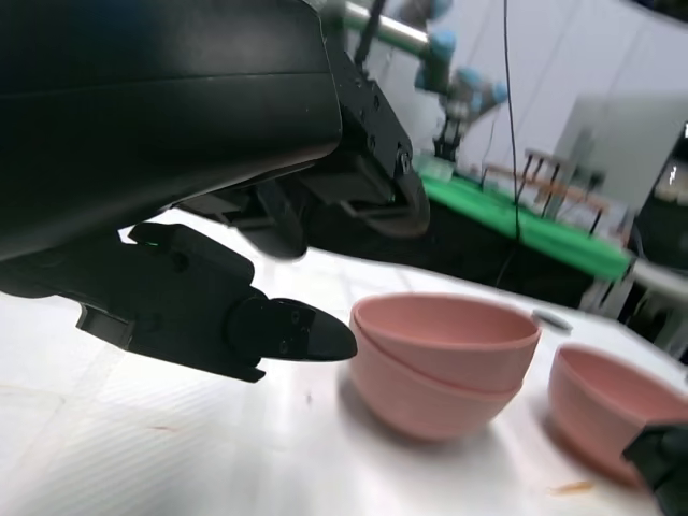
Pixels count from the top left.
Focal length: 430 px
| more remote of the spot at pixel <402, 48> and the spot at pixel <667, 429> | spot at pixel <402, 48> |
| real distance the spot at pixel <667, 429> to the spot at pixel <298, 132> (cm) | 23.5 |
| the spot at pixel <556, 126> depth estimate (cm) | 225.5 |
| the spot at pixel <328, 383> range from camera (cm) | 30.2 |
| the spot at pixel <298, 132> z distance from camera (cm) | 8.0 |
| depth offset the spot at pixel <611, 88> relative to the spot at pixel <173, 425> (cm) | 200.4 |
